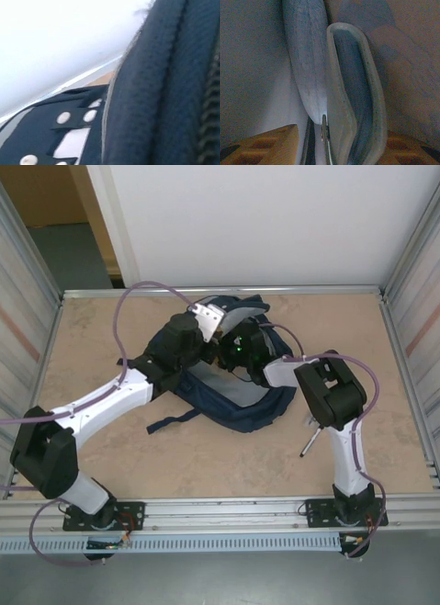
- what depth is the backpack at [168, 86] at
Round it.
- 0.06 meters.
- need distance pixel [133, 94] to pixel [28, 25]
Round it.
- 0.46 meters.
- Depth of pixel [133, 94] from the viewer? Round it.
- 0.06 meters.
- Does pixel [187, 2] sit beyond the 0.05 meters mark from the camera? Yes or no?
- Yes.
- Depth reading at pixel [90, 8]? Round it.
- 0.54 meters.
